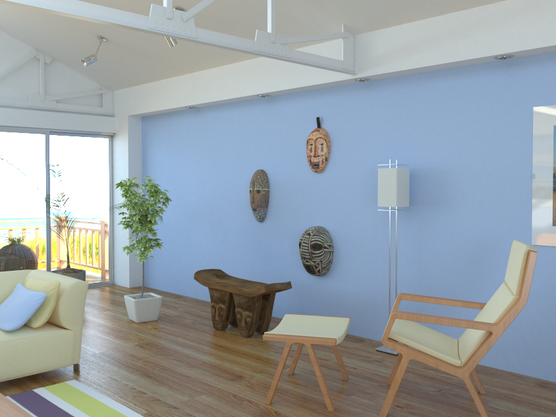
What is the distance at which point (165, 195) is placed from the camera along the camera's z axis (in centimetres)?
568

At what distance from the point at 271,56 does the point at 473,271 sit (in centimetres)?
215

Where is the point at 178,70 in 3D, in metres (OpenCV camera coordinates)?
(-1.10, -1.52, 6.42)

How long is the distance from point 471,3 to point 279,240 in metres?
2.79

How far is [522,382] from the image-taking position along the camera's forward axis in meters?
3.96

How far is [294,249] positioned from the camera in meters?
5.64

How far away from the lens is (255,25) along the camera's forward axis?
5052 mm

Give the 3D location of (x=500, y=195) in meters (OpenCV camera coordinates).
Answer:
(1.58, -0.09, 4.19)

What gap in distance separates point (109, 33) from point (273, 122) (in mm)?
1956

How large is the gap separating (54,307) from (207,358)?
3.91 ft

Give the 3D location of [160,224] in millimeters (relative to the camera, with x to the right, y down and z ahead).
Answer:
(-1469, 197, 7268)

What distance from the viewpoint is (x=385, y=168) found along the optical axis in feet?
16.0

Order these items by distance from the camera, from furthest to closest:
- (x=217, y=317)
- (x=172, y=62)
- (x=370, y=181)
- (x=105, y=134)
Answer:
(x=105, y=134) → (x=172, y=62) → (x=217, y=317) → (x=370, y=181)

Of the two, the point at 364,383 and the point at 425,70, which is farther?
the point at 425,70

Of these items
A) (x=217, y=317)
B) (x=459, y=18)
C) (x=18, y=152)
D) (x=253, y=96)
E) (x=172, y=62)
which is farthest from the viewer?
(x=18, y=152)

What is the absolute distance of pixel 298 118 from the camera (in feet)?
18.2

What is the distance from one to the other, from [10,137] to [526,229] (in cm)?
558

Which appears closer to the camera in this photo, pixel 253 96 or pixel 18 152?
pixel 253 96

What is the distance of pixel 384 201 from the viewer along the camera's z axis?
4589mm

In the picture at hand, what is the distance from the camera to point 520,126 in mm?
4074

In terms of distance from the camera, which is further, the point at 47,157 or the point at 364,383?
the point at 47,157

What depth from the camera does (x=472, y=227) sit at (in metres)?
4.35

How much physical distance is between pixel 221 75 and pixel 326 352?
3.04 m
